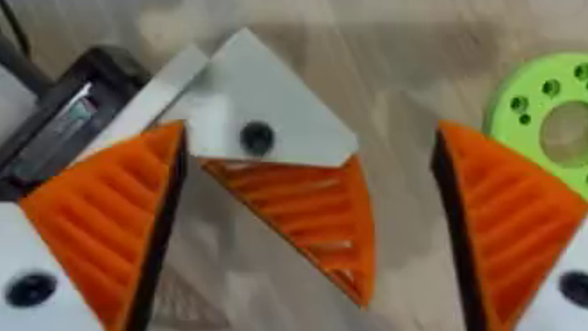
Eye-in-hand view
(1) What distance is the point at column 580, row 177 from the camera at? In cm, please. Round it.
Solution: 37cm or so.
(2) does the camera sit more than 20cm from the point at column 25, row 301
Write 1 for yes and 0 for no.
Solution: 0
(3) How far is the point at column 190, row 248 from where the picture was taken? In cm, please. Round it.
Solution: I'd say 39cm.
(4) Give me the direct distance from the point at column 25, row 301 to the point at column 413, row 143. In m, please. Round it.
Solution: I get 0.29m.
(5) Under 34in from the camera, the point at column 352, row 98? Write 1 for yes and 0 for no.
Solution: 1
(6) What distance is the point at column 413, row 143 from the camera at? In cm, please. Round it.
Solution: It's roughly 38cm from the lens.
